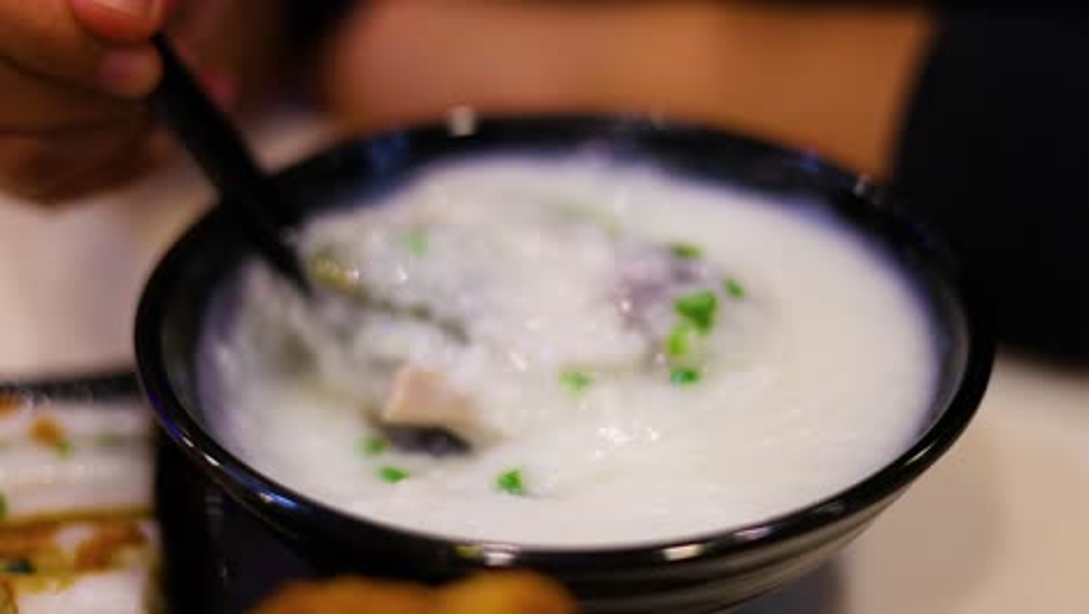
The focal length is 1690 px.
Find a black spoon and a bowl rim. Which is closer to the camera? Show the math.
Black spoon: pixel (254, 203), depth ≈ 35.8 cm
Bowl rim: pixel (534, 554), depth ≈ 26.6 cm
Comparison: 26.6 < 35.8
Closer: bowl rim
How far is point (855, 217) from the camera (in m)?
0.370
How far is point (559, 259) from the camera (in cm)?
35.9
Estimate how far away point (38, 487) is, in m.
0.342
